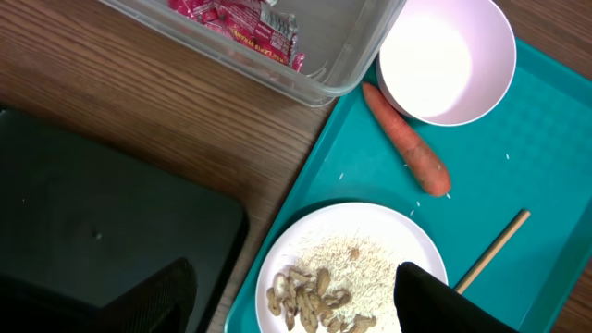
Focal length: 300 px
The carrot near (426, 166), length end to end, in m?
0.124m
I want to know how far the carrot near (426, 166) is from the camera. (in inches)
10.9in
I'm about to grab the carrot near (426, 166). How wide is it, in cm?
2.2cm
